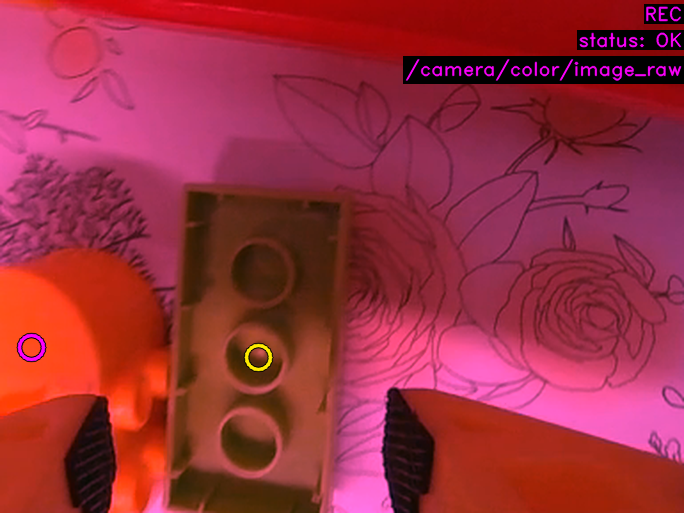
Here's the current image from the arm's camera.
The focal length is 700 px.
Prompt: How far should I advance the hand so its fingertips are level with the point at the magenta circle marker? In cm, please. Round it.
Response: 3 centimetres

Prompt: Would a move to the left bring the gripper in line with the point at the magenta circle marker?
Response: Yes

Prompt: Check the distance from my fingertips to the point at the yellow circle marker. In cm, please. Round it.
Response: 4 centimetres

